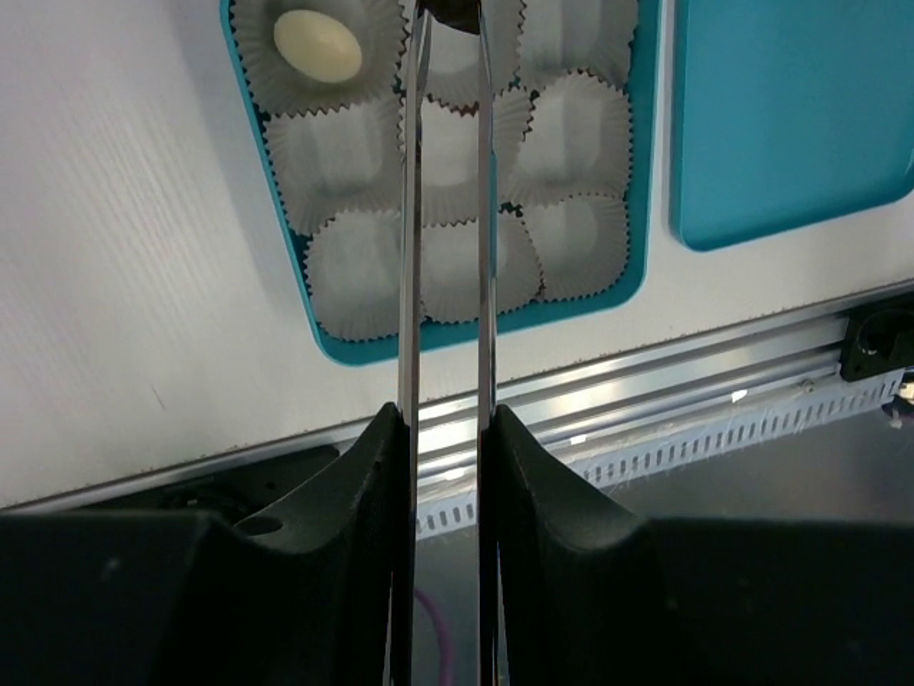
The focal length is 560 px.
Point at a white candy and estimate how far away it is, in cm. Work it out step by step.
Pixel: (316, 43)
Endpoints: (275, 24), (360, 67)
Apparent size = sqrt((360 - 275)^2 + (67 - 24)^2) = 95 px
True size ≈ 4.0 cm
Depth = focal length * true size / apparent size = 560 * 4.0 / 95 = 23.6 cm
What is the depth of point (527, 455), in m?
0.10
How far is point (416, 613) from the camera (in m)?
0.50
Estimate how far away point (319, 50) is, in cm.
25.5
